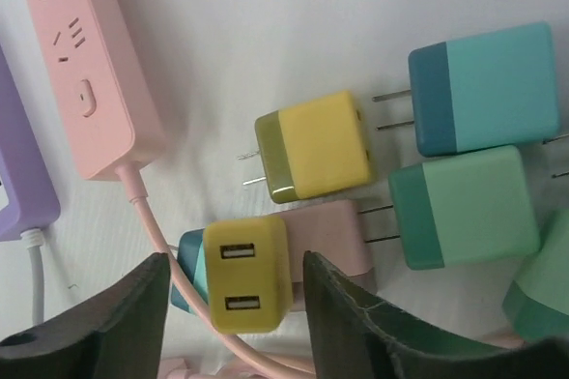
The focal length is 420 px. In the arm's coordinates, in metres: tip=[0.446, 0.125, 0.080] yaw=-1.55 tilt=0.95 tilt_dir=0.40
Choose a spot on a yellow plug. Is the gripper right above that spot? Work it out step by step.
Yellow plug: at (245, 242)
Where the gripper would land: (234, 259)
Gap right in the image ≈ 0.004 m
Gap up in the image ≈ 0.006 m
Image right, in the arm's axes = (cos(yaw), sin(yaw)) = (cos(-1.55), sin(-1.55)) = (0.021, -1.000)
Image up, in the arm's axes = (-sin(yaw), cos(yaw)) = (1.000, 0.021)
Move = gap right · image right + gap up · image up = 0.004 · (0.021, -1.000) + 0.006 · (1.000, 0.021) = (0.006, -0.004) m
New position = tip + move = (0.446, 0.125) + (0.006, -0.004) = (0.452, 0.121) m
Length of the move = √(0.006² + (-0.004)²) = 0.007 m
Lined up (within 0.02 m)? 0.007 < 0.02, so yes
